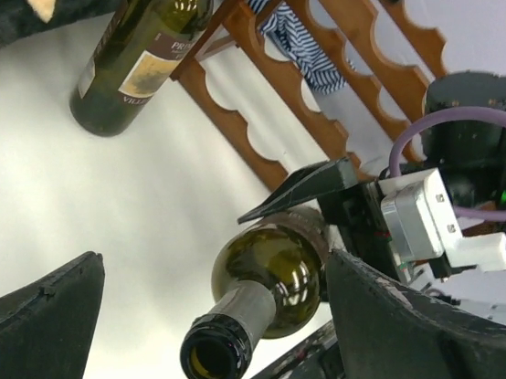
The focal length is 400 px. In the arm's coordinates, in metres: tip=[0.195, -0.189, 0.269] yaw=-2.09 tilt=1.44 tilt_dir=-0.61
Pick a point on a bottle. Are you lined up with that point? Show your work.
Bottle: pixel (160, 20)
Where the gripper would land, going straight down: (39, 359)
Offset right in the picture ≈ 0.002 m
Offset up in the picture ≈ 0.249 m
Picture right, in the arm's axes = (cos(yaw), sin(yaw)) = (cos(-2.09), sin(-2.09)) = (-0.496, -0.868)
Picture up, in the arm's axes = (-sin(yaw), cos(yaw)) = (0.868, -0.496)
Move = offset right × picture right + offset up × picture up = 0.002 × (-0.496, -0.868) + 0.249 × (0.868, -0.496) = (0.215, -0.125) m
New position = tip + move = (0.195, -0.189) + (0.215, -0.125) = (0.410, -0.314) m
Distance to move = √(0.215² + (-0.125)²) = 0.249 m
Lined up (within 0.02 m)? 0.249 ≥ 0.02, so no
